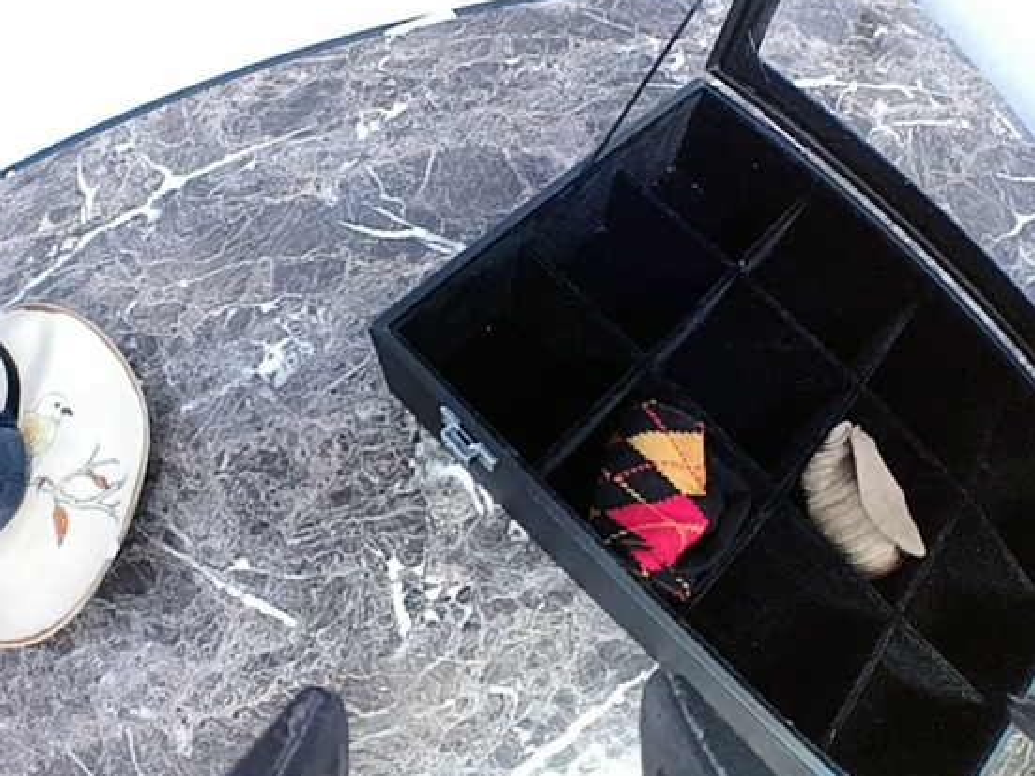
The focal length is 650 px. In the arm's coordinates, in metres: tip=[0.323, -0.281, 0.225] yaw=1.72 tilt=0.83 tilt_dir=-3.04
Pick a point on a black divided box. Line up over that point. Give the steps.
Black divided box: at (697, 273)
Going straight down, the gripper lands at: (474, 662)
Error right in the picture ≈ 0.119 m
Error up in the picture ≈ 0.187 m
Picture right, in the arm's axes = (cos(yaw), sin(yaw)) = (cos(1.72), sin(1.72)) = (-0.149, 0.989)
Picture up, in the arm's axes = (-sin(yaw), cos(yaw)) = (-0.989, -0.149)
Move = error right × picture right + error up × picture up = 0.119 × (-0.149, 0.989) + 0.187 × (-0.989, -0.149) = (-0.203, 0.090) m
Goal = tip + move = (0.323, -0.281) + (-0.203, 0.090) = (0.120, -0.191) m
Distance to move = √((-0.203)² + 0.090²) = 0.222 m
Lined up to begin with (within 0.02 m)? 0.222 ≥ 0.02, so no
